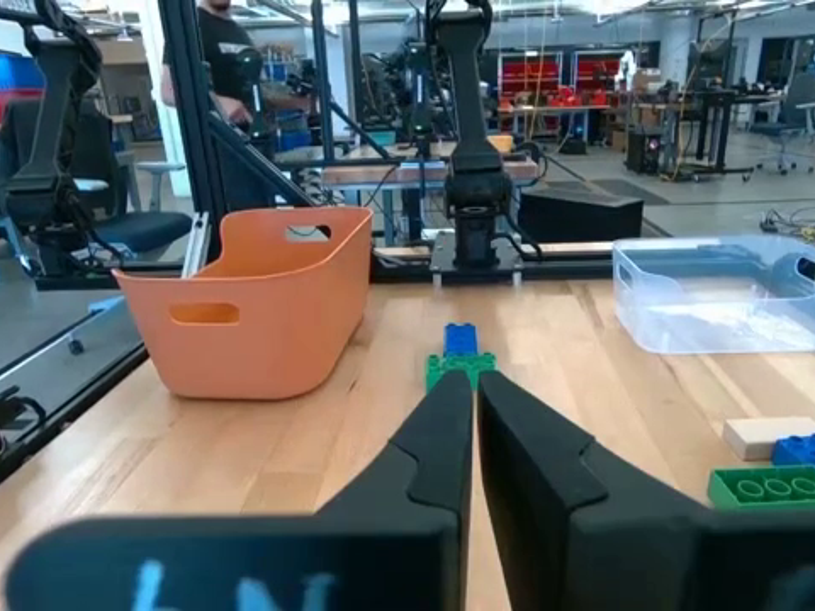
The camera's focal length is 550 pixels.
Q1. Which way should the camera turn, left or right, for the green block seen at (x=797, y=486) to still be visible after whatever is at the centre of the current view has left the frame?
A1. right

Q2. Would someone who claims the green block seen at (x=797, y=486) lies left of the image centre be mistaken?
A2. yes

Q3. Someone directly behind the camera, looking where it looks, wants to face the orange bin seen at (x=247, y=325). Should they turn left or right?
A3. left

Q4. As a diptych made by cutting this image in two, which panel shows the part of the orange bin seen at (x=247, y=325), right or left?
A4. left

